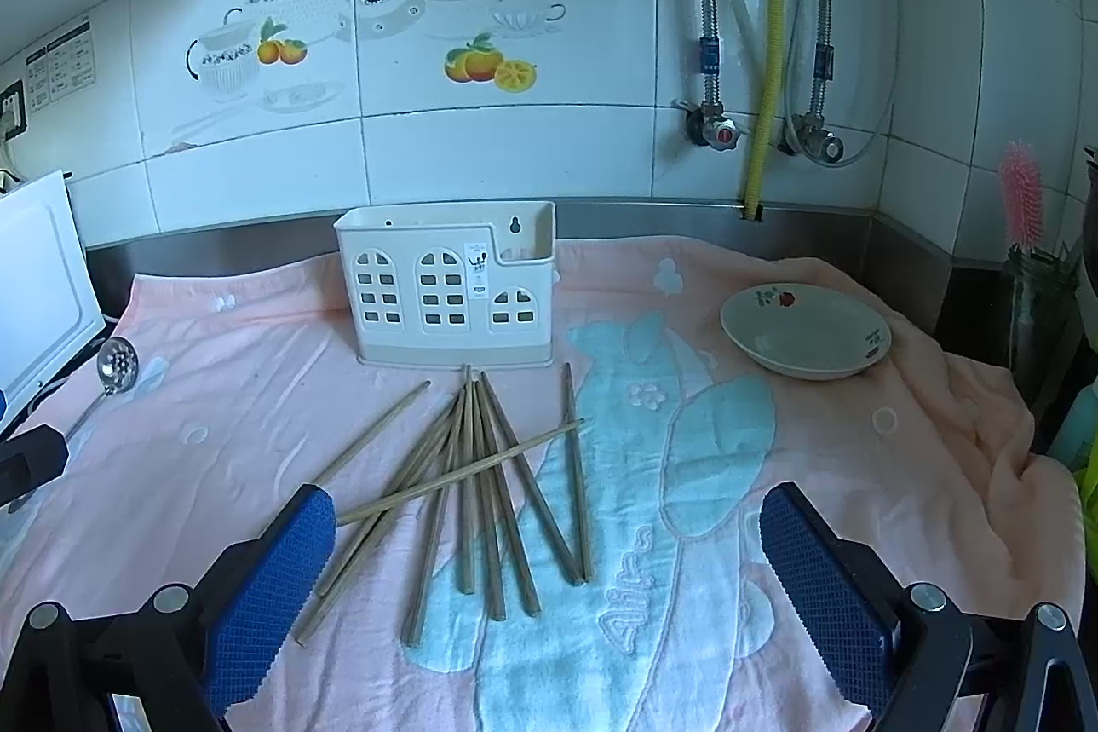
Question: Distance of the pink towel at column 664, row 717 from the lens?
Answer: Approx. 0.208 m

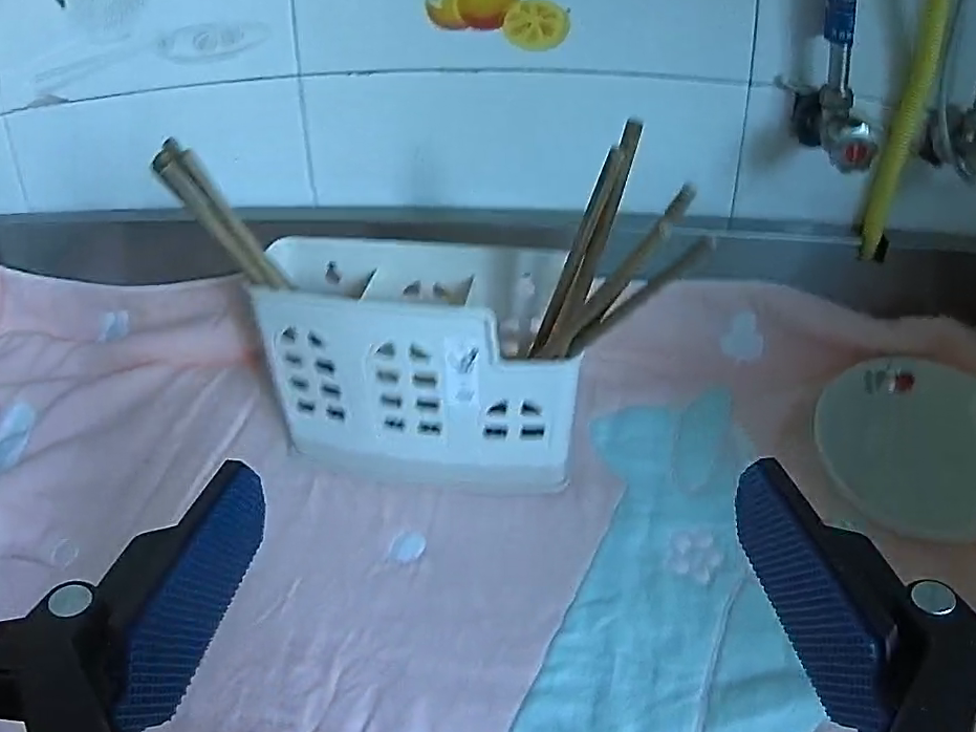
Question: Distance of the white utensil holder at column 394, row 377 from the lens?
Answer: Approx. 0.360 m

